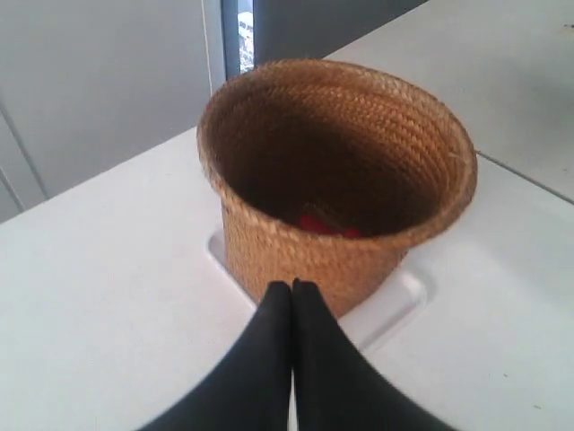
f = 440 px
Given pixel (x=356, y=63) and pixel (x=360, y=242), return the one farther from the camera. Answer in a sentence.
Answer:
When pixel (x=356, y=63) and pixel (x=360, y=242) are compared by camera distance, the farther is pixel (x=356, y=63).
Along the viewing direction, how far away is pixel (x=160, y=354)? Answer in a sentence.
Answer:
Looking through the camera, pixel (x=160, y=354) is about 0.503 m away.
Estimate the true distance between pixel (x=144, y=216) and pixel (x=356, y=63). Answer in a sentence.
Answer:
The straight-line distance between pixel (x=144, y=216) and pixel (x=356, y=63) is 0.632 m.
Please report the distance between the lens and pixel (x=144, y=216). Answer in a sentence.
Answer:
Measured from the camera, pixel (x=144, y=216) is 0.656 m away.
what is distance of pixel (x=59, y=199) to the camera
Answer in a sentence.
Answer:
The depth of pixel (x=59, y=199) is 0.677 m.
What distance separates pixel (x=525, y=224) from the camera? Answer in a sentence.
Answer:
Relative to the camera, pixel (x=525, y=224) sits at a depth of 0.668 m.
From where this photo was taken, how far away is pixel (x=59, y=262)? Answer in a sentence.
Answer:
Looking through the camera, pixel (x=59, y=262) is about 0.593 m away.
